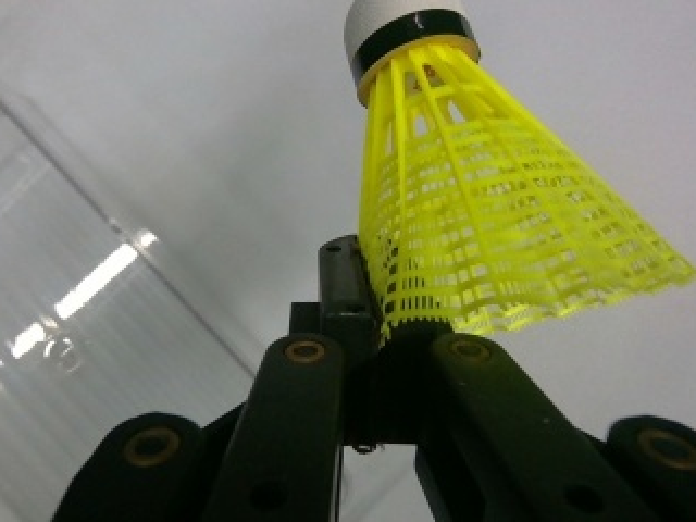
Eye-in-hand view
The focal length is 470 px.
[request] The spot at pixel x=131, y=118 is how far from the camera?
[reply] The distance between the lens and the spot at pixel x=131, y=118 is 243 millimeters.
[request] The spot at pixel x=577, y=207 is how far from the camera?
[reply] The distance between the lens and the spot at pixel x=577, y=207 is 82 millimeters.
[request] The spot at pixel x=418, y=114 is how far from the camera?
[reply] The distance between the lens and the spot at pixel x=418, y=114 is 91 millimeters.
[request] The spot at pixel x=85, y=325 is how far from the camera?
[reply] The distance between the lens and the spot at pixel x=85, y=325 is 234 millimeters.
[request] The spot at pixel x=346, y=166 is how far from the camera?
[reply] The distance between the lens and the spot at pixel x=346, y=166 is 249 millimeters.
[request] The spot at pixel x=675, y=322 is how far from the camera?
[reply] The distance between the lens and the spot at pixel x=675, y=322 is 253 millimeters.
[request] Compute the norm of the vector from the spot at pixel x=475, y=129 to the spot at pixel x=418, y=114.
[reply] Taking depth into account, the spot at pixel x=475, y=129 and the spot at pixel x=418, y=114 are 11 millimeters apart.
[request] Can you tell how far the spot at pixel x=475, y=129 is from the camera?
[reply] The image puts the spot at pixel x=475, y=129 at a depth of 88 millimeters.
